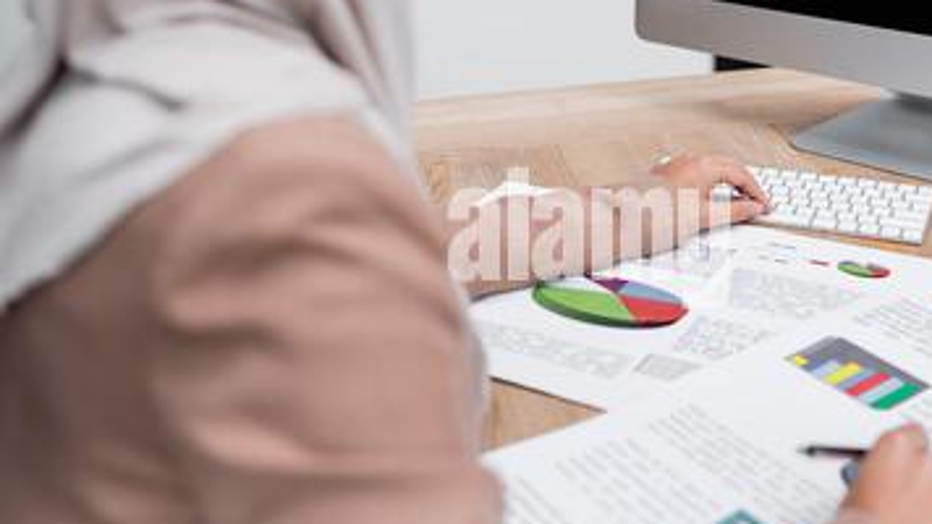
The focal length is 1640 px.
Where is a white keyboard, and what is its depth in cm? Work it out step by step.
Location: (849, 205)
Endpoints: (757, 182), (930, 218)
Apparent size = sqrt((930 - 757)^2 + (218 - 182)^2) = 177 px
Real size ≈ 15.8 cm
Distance from the camera = focal length * real size / apparent size = 1640 * 15.8 / 177 = 146.4 cm
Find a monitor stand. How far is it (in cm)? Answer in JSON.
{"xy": [912, 137], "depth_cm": 162.4}
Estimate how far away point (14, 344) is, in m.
0.972
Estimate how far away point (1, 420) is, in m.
0.999
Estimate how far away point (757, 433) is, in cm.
113.9
